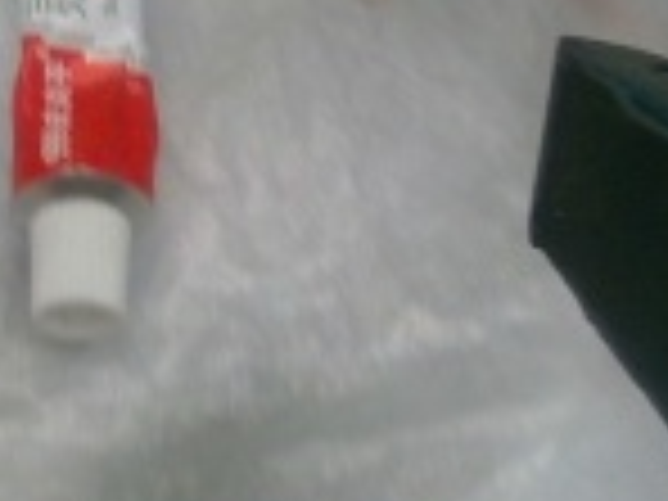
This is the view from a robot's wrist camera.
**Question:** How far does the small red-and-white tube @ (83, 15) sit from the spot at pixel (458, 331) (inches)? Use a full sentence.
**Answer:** The distance from the spot at pixel (458, 331) to the small red-and-white tube @ (83, 15) is 3.1in.

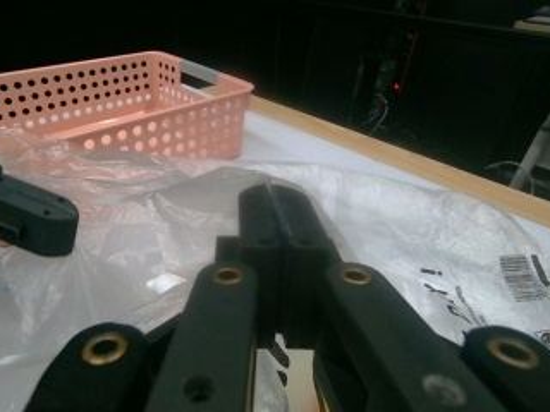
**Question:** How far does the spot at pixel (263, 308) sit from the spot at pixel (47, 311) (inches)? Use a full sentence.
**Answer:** The distance from the spot at pixel (47, 311) to the spot at pixel (263, 308) is 8.7in.

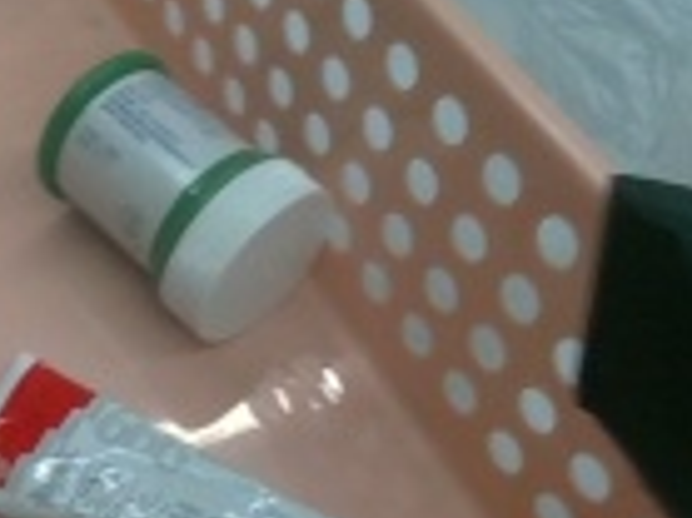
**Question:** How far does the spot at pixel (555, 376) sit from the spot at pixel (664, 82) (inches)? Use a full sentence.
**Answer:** The distance from the spot at pixel (664, 82) to the spot at pixel (555, 376) is 6.0in.

